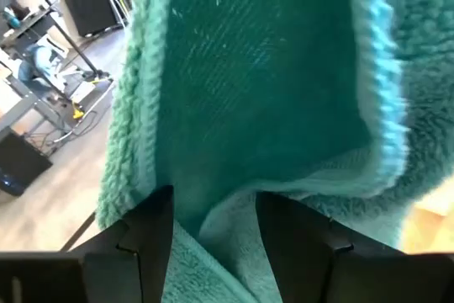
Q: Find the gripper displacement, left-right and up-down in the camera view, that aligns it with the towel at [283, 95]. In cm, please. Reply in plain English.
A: Along its own axes, the gripper should go toward the towel by 2.5 cm to the right and 4.1 cm up.
